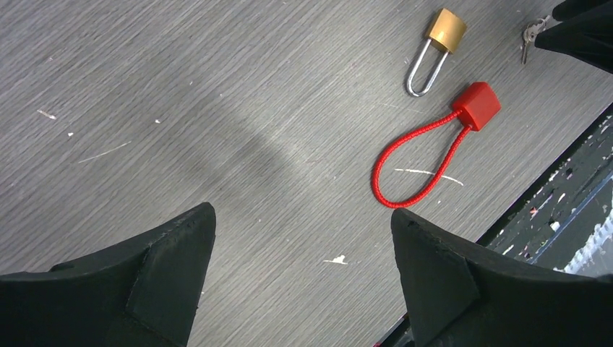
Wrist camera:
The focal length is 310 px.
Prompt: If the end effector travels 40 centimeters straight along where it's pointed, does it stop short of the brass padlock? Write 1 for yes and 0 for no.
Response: 0

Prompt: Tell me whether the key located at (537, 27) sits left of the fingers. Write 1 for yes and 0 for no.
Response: 0

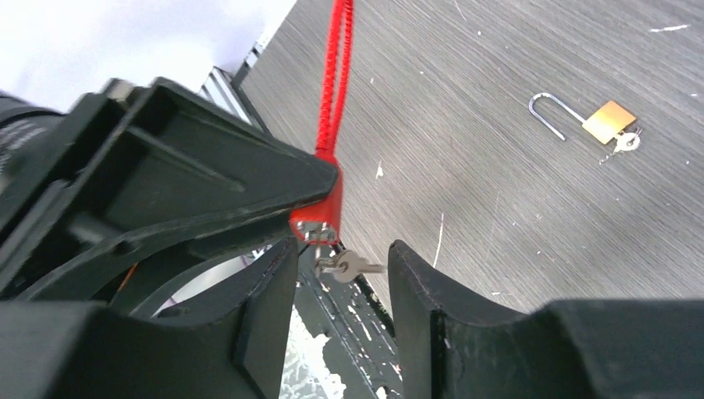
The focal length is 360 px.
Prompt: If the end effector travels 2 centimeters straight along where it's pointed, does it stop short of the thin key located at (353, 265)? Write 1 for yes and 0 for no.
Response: 0

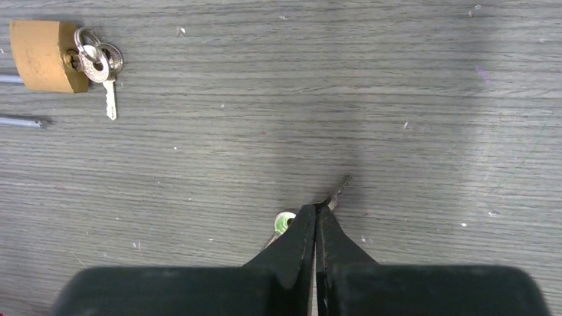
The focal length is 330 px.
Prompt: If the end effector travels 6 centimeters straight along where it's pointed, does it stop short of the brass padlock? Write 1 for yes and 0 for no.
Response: 0

